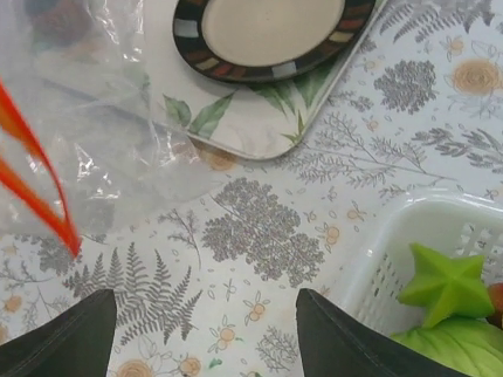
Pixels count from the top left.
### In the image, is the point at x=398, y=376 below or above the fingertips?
In the image, the point at x=398, y=376 is below the fingertips.

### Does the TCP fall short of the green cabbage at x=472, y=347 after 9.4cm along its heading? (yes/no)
No.

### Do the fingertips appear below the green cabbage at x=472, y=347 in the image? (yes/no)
No.

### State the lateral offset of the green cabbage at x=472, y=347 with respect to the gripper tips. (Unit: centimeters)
15.1cm right to line up with the green cabbage at x=472, y=347.

